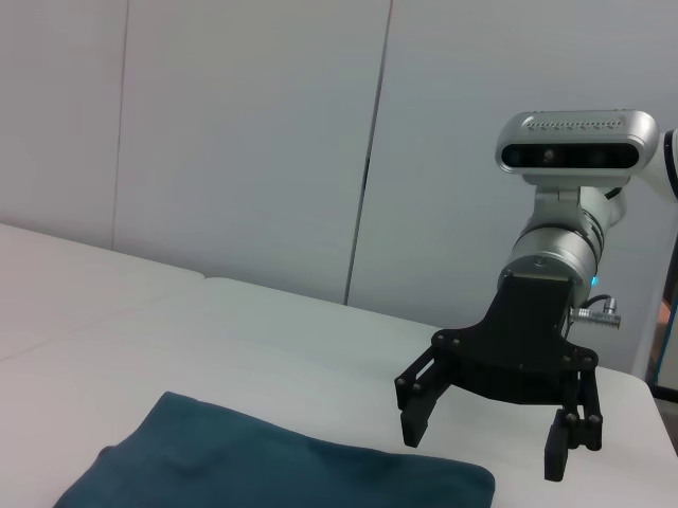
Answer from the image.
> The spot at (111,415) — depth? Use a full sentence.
From the lens, the spot at (111,415) is about 51.0 cm away.
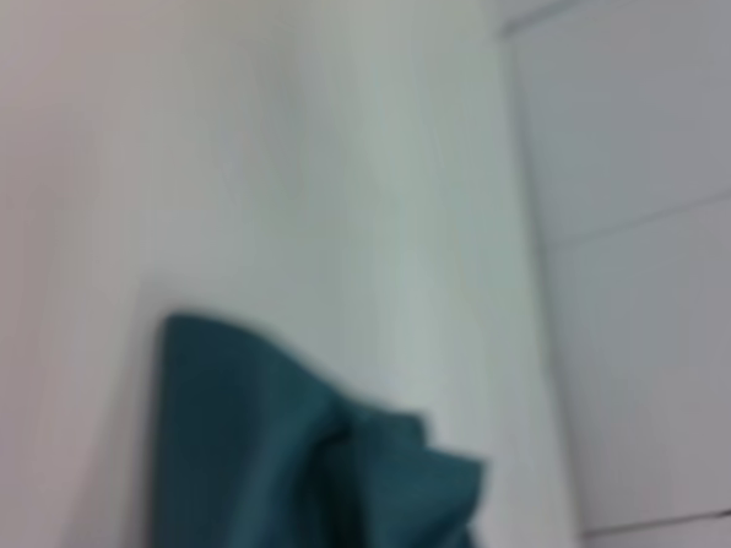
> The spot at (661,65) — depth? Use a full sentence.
From the lens, the spot at (661,65) is about 106.8 cm away.
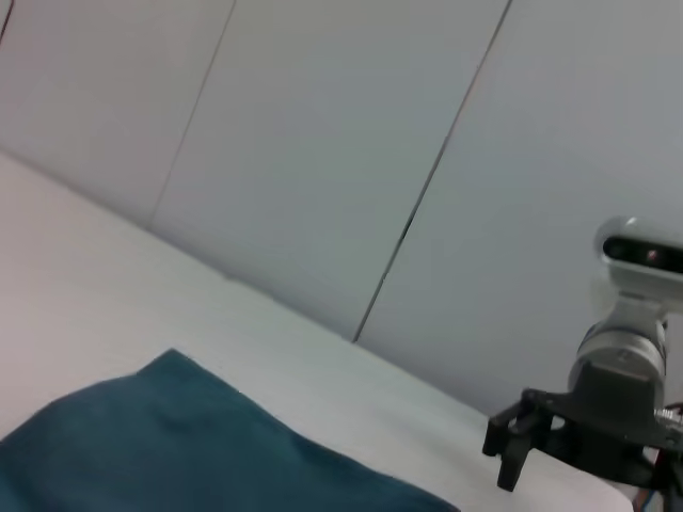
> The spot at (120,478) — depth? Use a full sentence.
From the lens, the spot at (120,478) is about 33.5 cm away.
